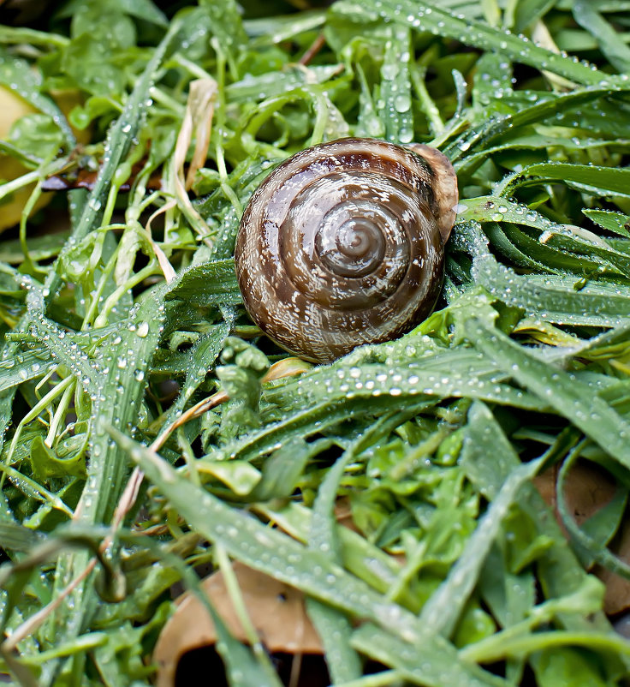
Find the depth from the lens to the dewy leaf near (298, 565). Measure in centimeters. 9.3 cm
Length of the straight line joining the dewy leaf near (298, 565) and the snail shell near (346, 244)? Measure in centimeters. 4.0 cm
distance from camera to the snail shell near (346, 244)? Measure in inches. 4.4 in
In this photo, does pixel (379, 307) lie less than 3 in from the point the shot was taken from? No
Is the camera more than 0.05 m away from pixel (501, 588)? Yes
